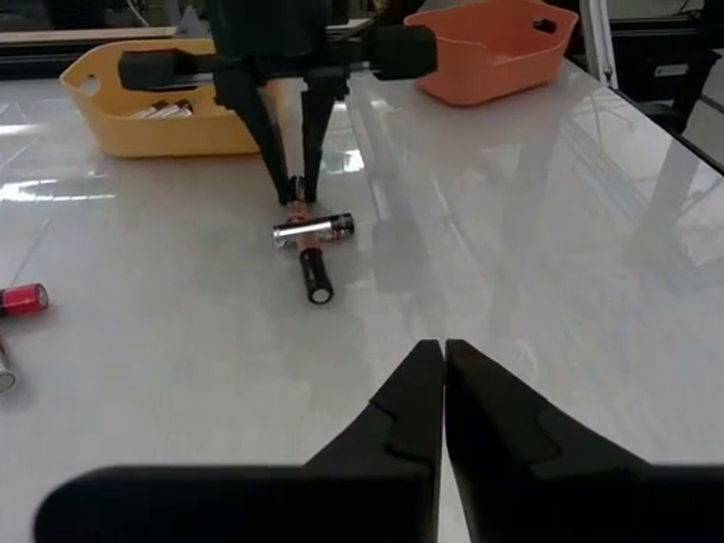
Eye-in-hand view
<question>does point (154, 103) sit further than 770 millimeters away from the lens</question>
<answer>No</answer>
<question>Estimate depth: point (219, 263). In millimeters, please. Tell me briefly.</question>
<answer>Roughly 294 millimeters.</answer>
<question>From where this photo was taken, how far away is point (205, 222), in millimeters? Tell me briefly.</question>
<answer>It's about 325 millimeters away.</answer>
